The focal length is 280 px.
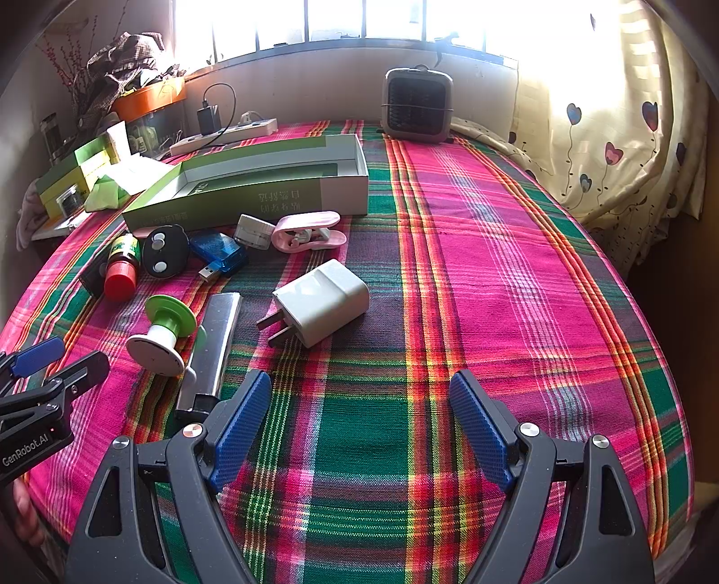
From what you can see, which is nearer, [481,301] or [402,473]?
[402,473]

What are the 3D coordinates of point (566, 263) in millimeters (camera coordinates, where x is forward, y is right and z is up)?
(185, 178, 33)

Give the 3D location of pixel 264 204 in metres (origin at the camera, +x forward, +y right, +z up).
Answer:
(0.206, -0.076, 0.079)

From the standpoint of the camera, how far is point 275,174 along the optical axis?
29.2 cm

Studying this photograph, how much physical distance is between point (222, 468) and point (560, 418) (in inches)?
5.69

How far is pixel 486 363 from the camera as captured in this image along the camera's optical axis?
127 millimetres

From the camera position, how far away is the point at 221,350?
0.123 meters

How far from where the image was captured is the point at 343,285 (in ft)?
0.449

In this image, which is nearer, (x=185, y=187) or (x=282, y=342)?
(x=282, y=342)

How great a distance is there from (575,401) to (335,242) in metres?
0.179

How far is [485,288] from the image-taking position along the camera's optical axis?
0.163m

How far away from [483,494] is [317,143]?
36.1cm

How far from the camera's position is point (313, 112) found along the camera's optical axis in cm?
56.7

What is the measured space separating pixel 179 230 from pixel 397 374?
193 millimetres

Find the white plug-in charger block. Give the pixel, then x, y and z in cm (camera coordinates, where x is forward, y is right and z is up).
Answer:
[324, 301], at (13.1, -1.6, 0.0)

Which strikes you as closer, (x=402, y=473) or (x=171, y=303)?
(x=402, y=473)

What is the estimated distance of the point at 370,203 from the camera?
0.237 metres

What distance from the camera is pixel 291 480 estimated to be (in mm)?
91
